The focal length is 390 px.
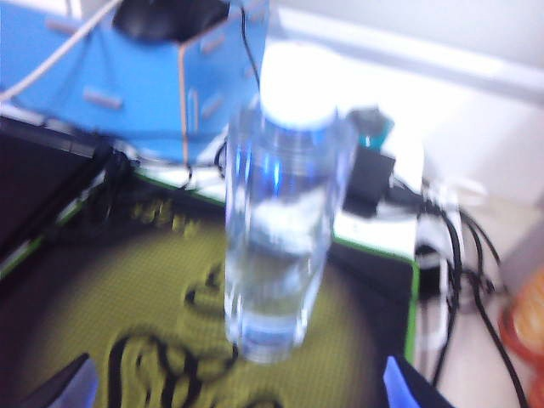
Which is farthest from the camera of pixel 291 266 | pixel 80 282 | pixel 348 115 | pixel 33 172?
pixel 348 115

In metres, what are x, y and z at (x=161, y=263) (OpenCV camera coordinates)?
(-0.089, 0.046, 0.296)

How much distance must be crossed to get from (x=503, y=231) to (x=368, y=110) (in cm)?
21.1

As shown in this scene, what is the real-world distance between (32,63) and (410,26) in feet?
1.341

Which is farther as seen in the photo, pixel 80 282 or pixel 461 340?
pixel 461 340

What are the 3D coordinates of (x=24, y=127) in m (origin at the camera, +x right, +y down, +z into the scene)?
(-0.235, -0.071, 0.361)

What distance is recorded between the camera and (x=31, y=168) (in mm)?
318

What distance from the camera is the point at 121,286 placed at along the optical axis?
27.8cm

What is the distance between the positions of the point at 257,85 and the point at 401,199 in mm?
235

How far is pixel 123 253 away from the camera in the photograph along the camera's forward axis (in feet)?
0.982

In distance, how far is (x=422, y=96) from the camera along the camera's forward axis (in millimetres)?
469

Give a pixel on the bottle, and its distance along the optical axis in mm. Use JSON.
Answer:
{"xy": [281, 212], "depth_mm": 166}

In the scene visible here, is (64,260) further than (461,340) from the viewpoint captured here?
No

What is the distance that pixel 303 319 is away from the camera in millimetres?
239

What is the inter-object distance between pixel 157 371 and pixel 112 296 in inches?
2.61

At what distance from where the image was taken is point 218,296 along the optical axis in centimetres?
27.9

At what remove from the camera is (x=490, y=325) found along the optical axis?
1.177 ft

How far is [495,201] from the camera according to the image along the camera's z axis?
0.490 meters
